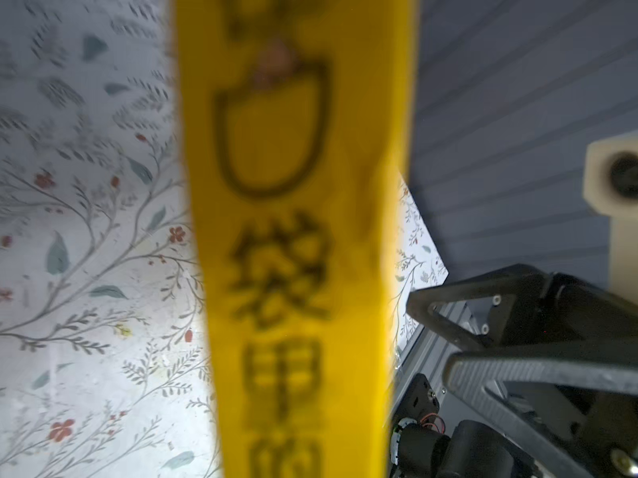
front-most of pixel (491, 401), pixel (528, 284) = pixel (491, 401)
pixel (474, 378) distance from lens (mm) = 99
estimated depth of pixel (71, 224) (mm) = 212
